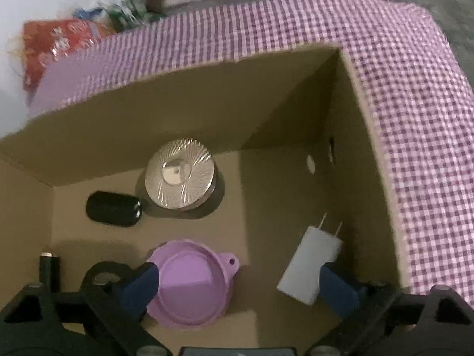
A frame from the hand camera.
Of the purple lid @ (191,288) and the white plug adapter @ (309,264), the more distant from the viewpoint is the purple lid.
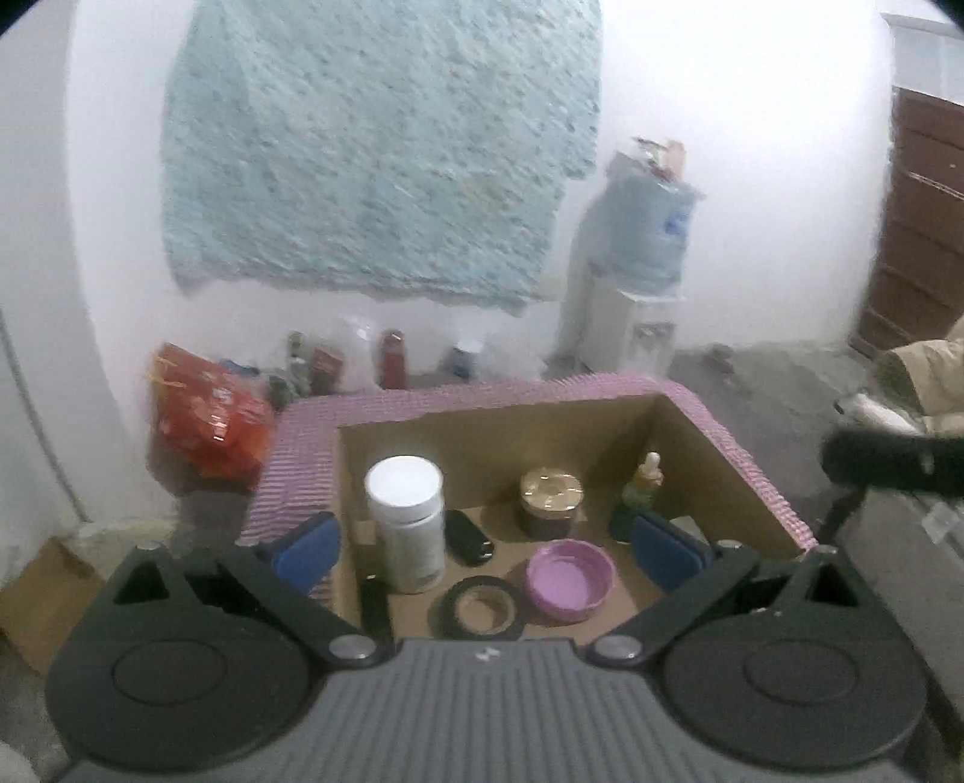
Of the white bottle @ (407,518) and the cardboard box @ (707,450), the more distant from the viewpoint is the cardboard box.
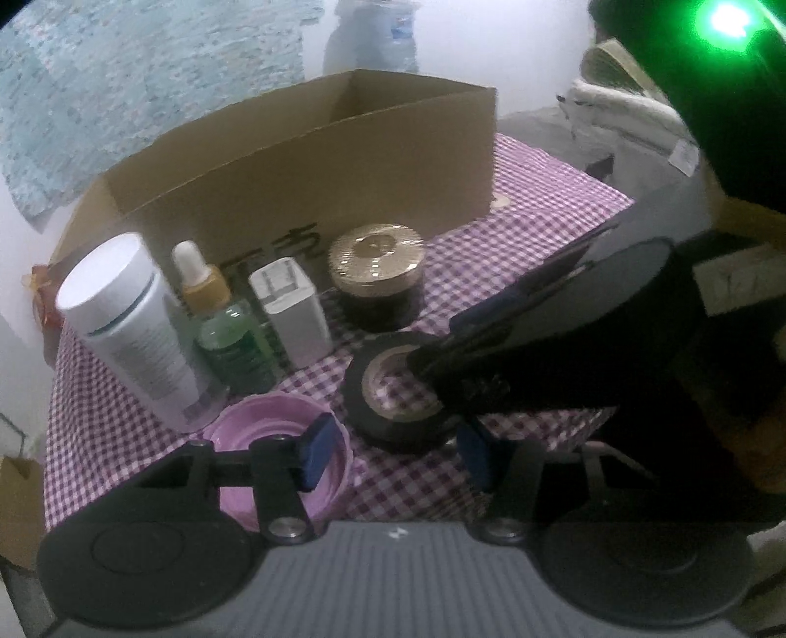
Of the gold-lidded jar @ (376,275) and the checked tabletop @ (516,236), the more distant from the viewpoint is the checked tabletop.
